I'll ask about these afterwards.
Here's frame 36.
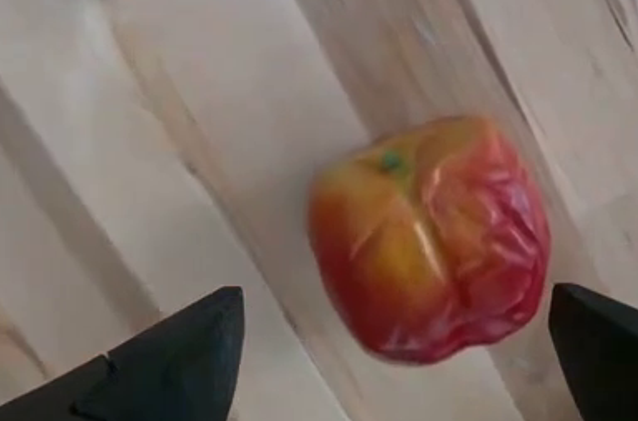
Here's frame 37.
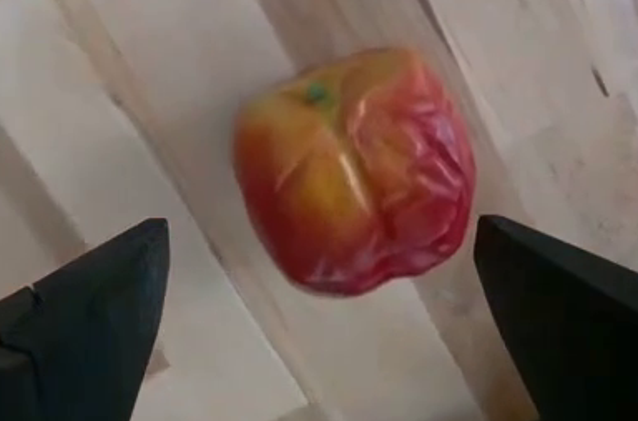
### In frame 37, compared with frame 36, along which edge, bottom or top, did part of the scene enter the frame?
bottom

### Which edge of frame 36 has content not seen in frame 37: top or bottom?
top

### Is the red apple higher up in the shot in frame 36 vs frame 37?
no

